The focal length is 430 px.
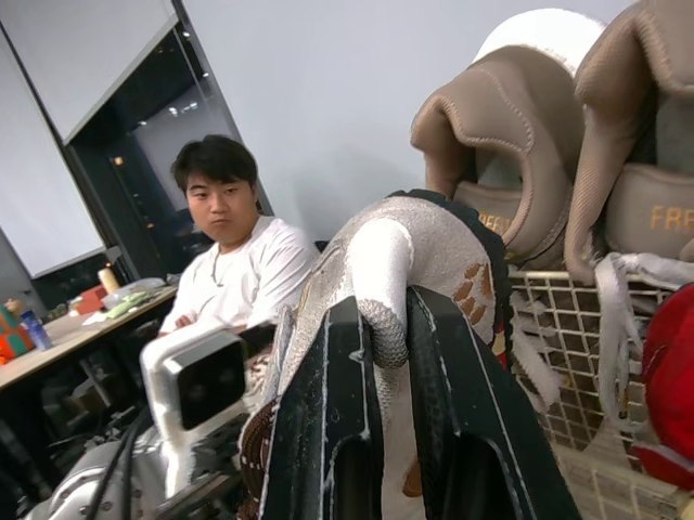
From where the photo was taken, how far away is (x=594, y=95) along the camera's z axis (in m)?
0.152

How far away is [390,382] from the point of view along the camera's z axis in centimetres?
9.6

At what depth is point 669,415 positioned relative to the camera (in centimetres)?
13.5

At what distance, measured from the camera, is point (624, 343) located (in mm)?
176

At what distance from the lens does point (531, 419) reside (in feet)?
0.207

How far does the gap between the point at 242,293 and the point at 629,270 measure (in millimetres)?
881

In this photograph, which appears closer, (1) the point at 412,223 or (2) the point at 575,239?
(1) the point at 412,223

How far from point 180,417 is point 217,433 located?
0.023 m

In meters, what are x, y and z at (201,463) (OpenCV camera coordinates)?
(-0.071, 0.098, 0.208)

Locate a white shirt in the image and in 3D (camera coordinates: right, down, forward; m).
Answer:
(233, 248), at (-0.268, -0.037, 1.019)

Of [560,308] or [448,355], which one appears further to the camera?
[560,308]

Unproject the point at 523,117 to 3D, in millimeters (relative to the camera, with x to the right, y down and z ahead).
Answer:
(83, -68, 195)

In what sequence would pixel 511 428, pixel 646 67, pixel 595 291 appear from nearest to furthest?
pixel 511 428 → pixel 646 67 → pixel 595 291

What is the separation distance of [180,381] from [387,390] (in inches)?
5.63

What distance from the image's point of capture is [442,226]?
0.114 m

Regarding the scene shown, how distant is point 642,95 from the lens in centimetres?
15.4

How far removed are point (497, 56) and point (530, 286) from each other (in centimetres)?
11.9

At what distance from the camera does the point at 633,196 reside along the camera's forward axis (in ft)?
0.567
